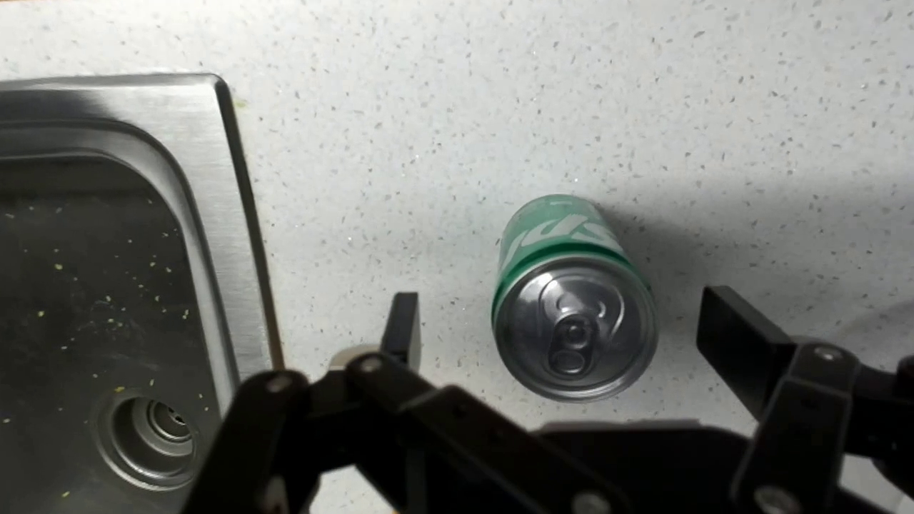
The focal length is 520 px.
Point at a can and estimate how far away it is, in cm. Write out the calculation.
Position in the image: (573, 302)
Edge pixels: (498, 348), (629, 260)
Span in the image = sqrt((629 - 498)^2 + (348 - 260)^2) = 158 px
True span ≈ 5.5 cm
Distance = focal length * true span / span in the image = 520 * 5.5 / 158 = 18.1 cm
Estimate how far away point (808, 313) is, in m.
0.272
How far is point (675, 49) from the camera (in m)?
0.244
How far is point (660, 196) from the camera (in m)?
0.264
